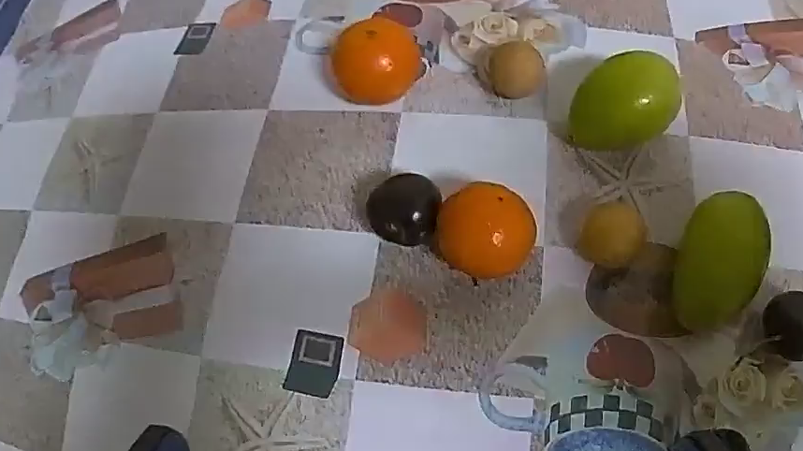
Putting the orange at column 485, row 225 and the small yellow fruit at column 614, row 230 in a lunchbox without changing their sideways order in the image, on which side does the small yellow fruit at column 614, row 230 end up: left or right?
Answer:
Right
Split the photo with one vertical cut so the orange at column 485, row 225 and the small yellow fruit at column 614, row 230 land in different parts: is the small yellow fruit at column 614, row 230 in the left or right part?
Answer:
Right
